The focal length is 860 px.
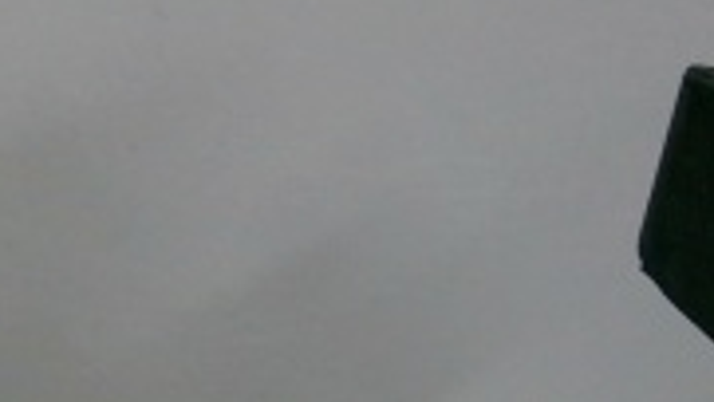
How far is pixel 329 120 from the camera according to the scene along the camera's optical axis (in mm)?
218

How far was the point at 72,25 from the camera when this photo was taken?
219 millimetres

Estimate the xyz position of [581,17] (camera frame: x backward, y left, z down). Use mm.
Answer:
(-254, -61, -51)

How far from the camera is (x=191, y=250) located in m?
0.191

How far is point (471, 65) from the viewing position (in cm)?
23.7

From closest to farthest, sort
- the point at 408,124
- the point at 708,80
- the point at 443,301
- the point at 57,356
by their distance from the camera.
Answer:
the point at 708,80 < the point at 57,356 < the point at 443,301 < the point at 408,124

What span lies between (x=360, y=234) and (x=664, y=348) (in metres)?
0.069

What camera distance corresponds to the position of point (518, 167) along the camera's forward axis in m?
0.222

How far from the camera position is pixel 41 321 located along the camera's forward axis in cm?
17.4

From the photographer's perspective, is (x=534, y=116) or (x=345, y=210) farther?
(x=534, y=116)

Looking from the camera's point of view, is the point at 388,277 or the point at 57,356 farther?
the point at 388,277

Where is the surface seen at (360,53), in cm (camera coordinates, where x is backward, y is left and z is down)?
(-23.2, 0.0, -4.0)

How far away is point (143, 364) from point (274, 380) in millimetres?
27

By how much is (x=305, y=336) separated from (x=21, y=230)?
0.222 ft

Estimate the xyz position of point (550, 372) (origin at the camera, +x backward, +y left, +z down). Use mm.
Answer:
(-194, -39, 36)

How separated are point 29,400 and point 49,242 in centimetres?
3.7

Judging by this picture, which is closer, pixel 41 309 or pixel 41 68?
pixel 41 309

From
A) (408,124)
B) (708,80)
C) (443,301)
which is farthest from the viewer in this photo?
(408,124)

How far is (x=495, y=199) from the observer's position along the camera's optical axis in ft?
0.705

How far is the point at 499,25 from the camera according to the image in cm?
24.7

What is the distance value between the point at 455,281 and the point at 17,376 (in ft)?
0.321

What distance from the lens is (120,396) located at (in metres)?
0.170

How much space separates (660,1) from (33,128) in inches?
7.07
